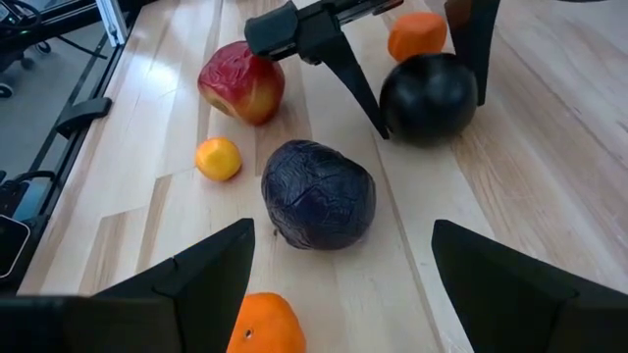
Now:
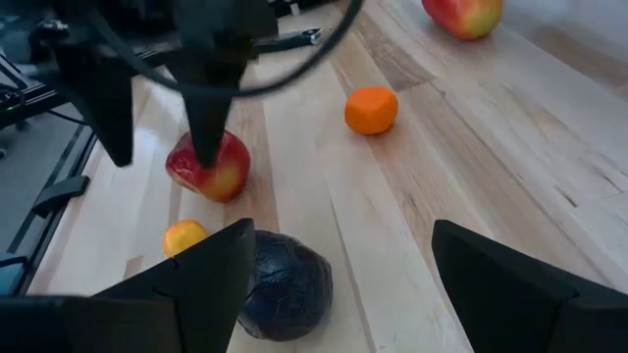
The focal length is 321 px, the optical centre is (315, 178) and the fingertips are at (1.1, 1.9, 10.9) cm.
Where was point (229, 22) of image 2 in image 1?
out of view
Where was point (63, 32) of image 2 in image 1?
out of view
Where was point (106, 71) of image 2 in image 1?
out of view
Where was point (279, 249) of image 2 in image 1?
[327, 155]
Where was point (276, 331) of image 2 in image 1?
[323, 237]
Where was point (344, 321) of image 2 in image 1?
[385, 238]
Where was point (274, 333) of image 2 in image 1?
[320, 240]
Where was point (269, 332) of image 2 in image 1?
[315, 238]
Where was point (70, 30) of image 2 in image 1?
out of view
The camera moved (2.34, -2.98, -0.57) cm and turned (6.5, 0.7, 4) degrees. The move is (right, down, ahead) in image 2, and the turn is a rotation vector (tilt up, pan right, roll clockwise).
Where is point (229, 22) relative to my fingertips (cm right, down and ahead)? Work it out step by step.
Same point in image 1: out of view, so can't triangulate
Estimated depth ≈ 14.5 cm
Right of the camera = (x − centre x) × depth ÷ focal length = (229 − 315) × 14.5 ÷ 321 = -3.9 cm
Down from the camera = (y − centre y) × depth ÷ focal length = (22 − 178) × 14.5 ÷ 321 = -7.0 cm
From the fingertips = (right, down, depth) − fingertips = (-3.9, -7.0, 14.5) − (1.1, 1.9, 10.9) = (-5.0, -8.9, 3.6) cm
Between the fingers? no
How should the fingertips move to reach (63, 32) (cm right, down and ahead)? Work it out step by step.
Same point in image 1: out of view, so can't triangulate
Estimated depth ≈ 19.1 cm
Right of the camera ≈ -15.2 cm
Down from the camera ≈ -8.8 cm
From the fingertips = (right, down, depth) − fingertips = (-15.2, -8.8, 19.1) − (1.1, 1.9, 10.9) = (-16.3, -10.7, 8.2) cm
Between the fingers? no
